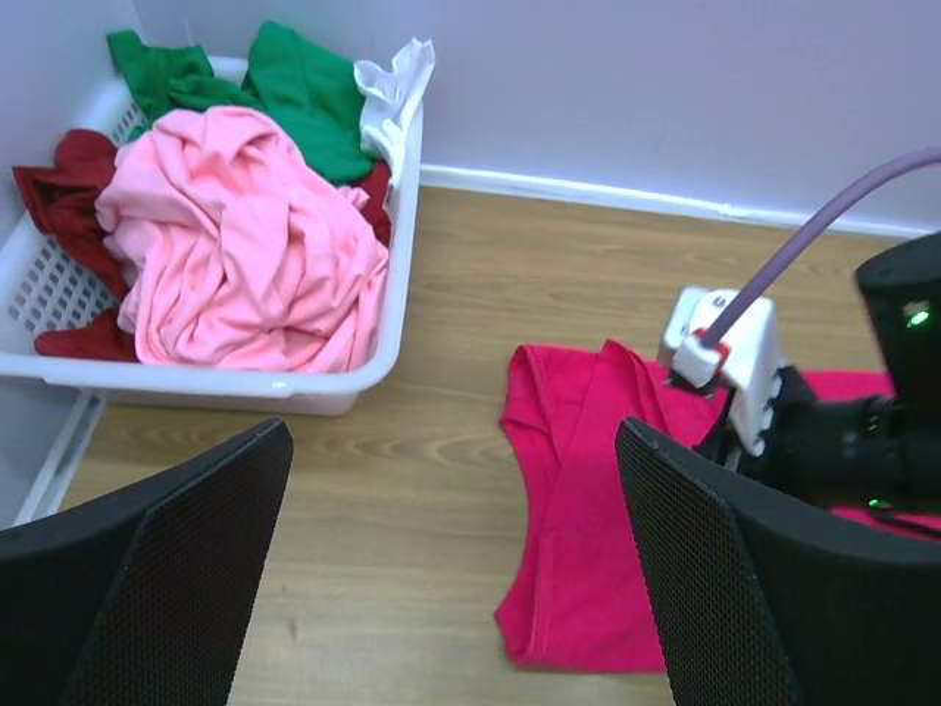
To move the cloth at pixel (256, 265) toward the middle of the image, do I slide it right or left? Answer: Right
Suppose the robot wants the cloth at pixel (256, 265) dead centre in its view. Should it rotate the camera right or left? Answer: Left
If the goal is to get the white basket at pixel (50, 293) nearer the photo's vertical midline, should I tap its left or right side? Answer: Left
